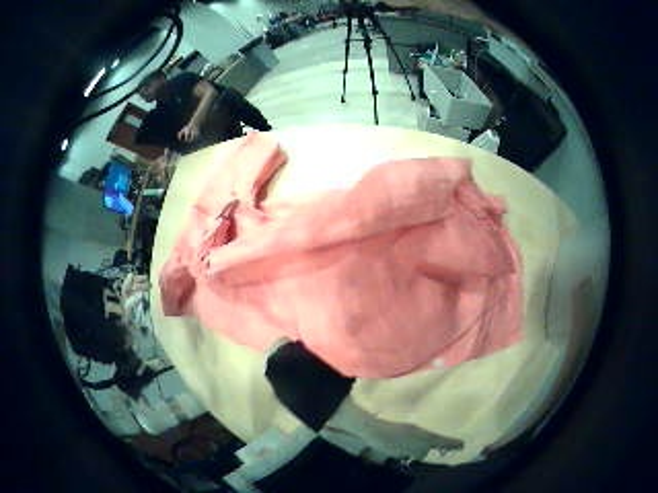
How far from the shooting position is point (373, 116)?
986mm

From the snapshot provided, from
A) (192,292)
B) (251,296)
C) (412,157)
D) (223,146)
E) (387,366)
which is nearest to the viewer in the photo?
(387,366)

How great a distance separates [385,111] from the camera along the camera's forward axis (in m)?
0.962

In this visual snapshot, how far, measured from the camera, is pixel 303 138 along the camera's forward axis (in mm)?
209

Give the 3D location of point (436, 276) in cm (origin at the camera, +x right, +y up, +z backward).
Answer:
(10.2, -3.1, -12.0)

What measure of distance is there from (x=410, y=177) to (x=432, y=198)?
0.070ft

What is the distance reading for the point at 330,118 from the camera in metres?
1.112

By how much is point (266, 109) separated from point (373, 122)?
4.407 ft

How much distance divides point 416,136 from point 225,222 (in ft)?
0.969

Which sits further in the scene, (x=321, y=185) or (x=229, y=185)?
(x=229, y=185)

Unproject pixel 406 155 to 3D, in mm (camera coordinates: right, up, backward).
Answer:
(96, 103, -154)

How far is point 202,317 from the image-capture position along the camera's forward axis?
0.208 meters

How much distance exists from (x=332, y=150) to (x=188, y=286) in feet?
1.111

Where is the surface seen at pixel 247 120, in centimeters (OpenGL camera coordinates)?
(-53.4, 85.5, -83.0)

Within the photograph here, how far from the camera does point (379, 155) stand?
0.166 meters

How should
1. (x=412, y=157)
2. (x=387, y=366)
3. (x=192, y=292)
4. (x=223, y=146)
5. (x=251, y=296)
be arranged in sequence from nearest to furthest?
(x=387, y=366) < (x=412, y=157) < (x=251, y=296) < (x=192, y=292) < (x=223, y=146)

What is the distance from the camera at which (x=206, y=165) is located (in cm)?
31.2

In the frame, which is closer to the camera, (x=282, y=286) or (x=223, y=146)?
(x=282, y=286)

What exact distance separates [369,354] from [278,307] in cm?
10.7

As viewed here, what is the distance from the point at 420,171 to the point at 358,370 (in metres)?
0.169

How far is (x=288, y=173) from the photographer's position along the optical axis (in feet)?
0.678

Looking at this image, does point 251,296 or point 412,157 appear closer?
point 412,157

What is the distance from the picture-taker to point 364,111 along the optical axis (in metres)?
1.015
